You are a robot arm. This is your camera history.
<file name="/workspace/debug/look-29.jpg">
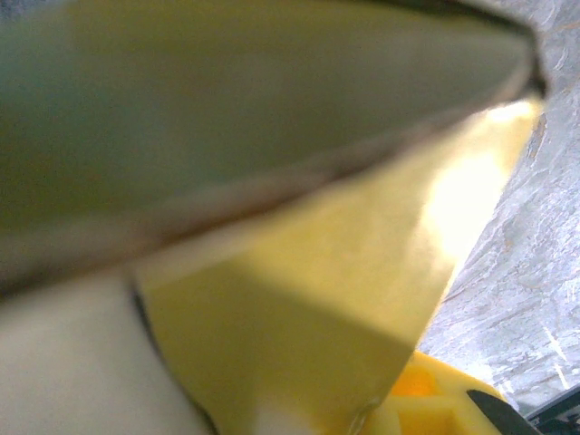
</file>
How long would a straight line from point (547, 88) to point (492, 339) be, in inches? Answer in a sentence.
The actual distance between point (547, 88) and point (492, 339) is close to 9.0 inches.
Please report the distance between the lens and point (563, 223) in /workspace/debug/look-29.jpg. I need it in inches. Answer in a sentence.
Looking through the camera, point (563, 223) in /workspace/debug/look-29.jpg is about 8.2 inches away.
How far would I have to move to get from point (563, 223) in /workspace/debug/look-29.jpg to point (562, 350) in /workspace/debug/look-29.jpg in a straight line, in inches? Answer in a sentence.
The estimated distance from point (562, 350) in /workspace/debug/look-29.jpg to point (563, 223) in /workspace/debug/look-29.jpg is 6.7 inches.
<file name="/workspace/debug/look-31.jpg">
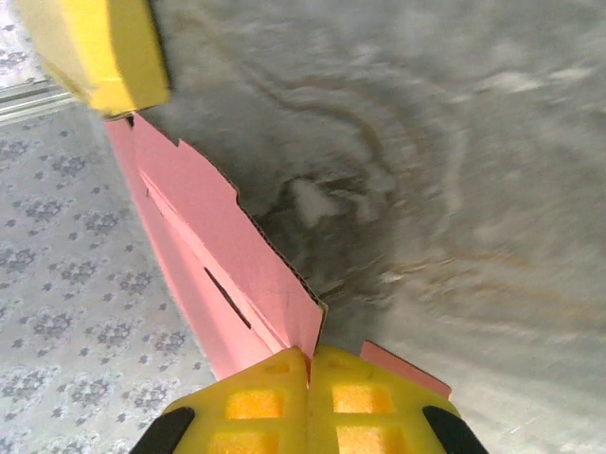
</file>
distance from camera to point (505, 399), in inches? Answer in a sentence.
The range from the camera to point (505, 399) is 3.9 inches.
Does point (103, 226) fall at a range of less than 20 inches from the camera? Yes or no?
No
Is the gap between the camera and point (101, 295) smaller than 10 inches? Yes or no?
No
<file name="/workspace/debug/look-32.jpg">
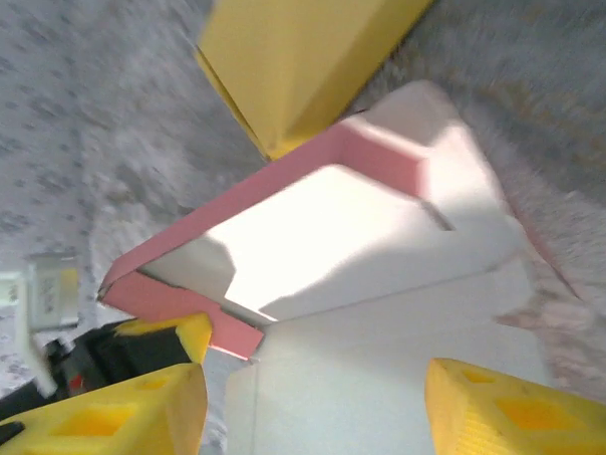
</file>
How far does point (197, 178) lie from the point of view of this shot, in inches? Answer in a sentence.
From the look of it, point (197, 178) is 16.6 inches from the camera.
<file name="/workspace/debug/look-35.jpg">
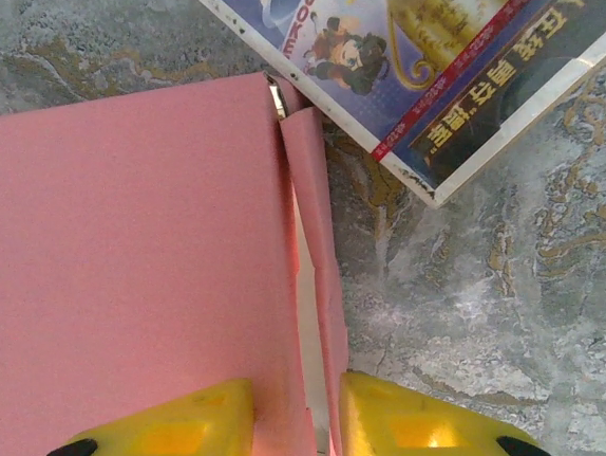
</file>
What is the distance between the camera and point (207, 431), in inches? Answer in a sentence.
The distance from the camera to point (207, 431) comes out to 2.6 inches.
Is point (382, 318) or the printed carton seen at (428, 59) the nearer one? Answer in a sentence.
In the depth comparison of point (382, 318) and the printed carton seen at (428, 59), the closer one is the printed carton seen at (428, 59).
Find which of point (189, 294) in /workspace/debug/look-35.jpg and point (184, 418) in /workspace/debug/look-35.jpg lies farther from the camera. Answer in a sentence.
Of point (189, 294) in /workspace/debug/look-35.jpg and point (184, 418) in /workspace/debug/look-35.jpg, the one sitting further away is point (189, 294) in /workspace/debug/look-35.jpg.
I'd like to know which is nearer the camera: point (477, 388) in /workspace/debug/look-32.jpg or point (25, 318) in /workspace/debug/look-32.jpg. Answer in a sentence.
Between point (477, 388) in /workspace/debug/look-32.jpg and point (25, 318) in /workspace/debug/look-32.jpg, the one that comes first in depth is point (477, 388) in /workspace/debug/look-32.jpg.
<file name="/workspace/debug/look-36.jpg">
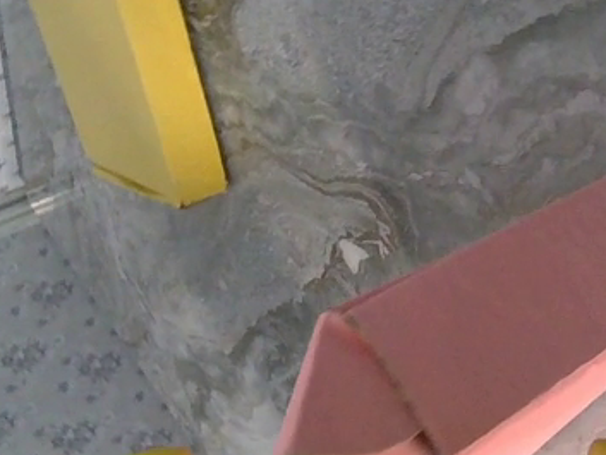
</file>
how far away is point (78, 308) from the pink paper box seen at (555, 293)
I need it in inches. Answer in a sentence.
Taking depth into account, the pink paper box seen at (555, 293) and point (78, 308) are 33.1 inches apart.
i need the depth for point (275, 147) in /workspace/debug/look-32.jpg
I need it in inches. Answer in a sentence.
The estimated depth of point (275, 147) in /workspace/debug/look-32.jpg from the camera is 11.5 inches.
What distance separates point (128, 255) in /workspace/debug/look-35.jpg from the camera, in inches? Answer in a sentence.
The estimated depth of point (128, 255) in /workspace/debug/look-35.jpg from the camera is 4.1 inches.
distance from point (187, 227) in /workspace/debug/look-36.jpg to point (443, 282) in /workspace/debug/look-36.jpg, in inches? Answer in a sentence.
From point (187, 227) in /workspace/debug/look-36.jpg to point (443, 282) in /workspace/debug/look-36.jpg it is 15.9 inches.
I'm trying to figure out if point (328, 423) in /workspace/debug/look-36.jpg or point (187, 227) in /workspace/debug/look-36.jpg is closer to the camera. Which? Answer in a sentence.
From the camera's viewpoint, the closer of point (328, 423) in /workspace/debug/look-36.jpg and point (187, 227) in /workspace/debug/look-36.jpg is point (328, 423) in /workspace/debug/look-36.jpg.
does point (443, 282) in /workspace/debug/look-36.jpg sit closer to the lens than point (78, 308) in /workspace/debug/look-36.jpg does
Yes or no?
Yes
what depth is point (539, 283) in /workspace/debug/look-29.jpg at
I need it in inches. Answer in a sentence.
Looking through the camera, point (539, 283) in /workspace/debug/look-29.jpg is about 9.7 inches away.
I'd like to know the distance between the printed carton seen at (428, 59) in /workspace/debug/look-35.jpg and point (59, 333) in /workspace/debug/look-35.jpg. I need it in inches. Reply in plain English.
Straight-line distance, the printed carton seen at (428, 59) in /workspace/debug/look-35.jpg to point (59, 333) in /workspace/debug/look-35.jpg: 4.6 inches.
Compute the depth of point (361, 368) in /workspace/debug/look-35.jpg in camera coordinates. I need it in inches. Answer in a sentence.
Relative to the camera, point (361, 368) in /workspace/debug/look-35.jpg sits at a depth of 5.6 inches.
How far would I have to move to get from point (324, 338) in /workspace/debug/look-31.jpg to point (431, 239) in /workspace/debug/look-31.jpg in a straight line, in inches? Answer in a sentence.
The direct distance between point (324, 338) in /workspace/debug/look-31.jpg and point (431, 239) in /workspace/debug/look-31.jpg works out to 3.9 inches.
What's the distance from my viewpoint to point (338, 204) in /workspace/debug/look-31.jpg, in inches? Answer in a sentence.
The image puts point (338, 204) in /workspace/debug/look-31.jpg at a depth of 4.6 inches.
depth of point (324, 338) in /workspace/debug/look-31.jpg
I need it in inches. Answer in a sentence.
Point (324, 338) in /workspace/debug/look-31.jpg is at a depth of 6.9 inches.
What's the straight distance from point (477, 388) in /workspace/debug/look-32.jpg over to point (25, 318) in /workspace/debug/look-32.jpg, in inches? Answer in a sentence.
Measured in 3D, the distance from point (477, 388) in /workspace/debug/look-32.jpg to point (25, 318) in /workspace/debug/look-32.jpg is 9.0 inches.
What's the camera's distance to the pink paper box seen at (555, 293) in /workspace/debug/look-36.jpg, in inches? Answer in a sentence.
The camera depth at the pink paper box seen at (555, 293) in /workspace/debug/look-36.jpg is 4.7 inches.
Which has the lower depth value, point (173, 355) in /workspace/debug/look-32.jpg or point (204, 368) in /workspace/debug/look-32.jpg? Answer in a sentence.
Depth-wise, of point (173, 355) in /workspace/debug/look-32.jpg and point (204, 368) in /workspace/debug/look-32.jpg, the nearer is point (173, 355) in /workspace/debug/look-32.jpg.
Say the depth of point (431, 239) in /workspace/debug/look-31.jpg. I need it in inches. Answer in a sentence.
The z-distance from the camera to point (431, 239) in /workspace/debug/look-31.jpg is 3.7 inches.
